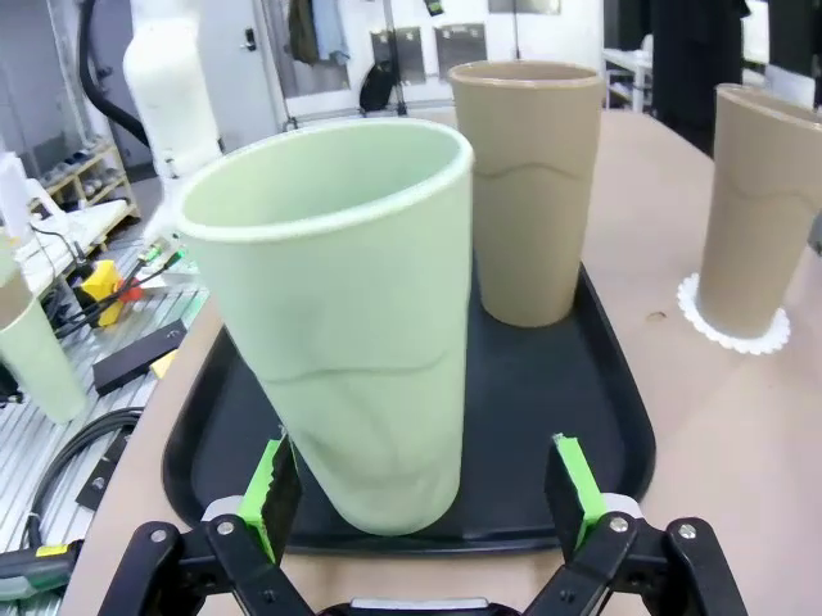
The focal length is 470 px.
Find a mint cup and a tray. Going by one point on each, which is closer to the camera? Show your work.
Mint cup: at (326, 234), depth ≈ 9.3 cm
Tray: at (543, 381), depth ≈ 26.2 cm
Comparison: 9.3 < 26.2
Closer to the camera: mint cup
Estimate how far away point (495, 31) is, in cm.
316.1
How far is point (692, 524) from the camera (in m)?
0.086
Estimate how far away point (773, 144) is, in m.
0.185
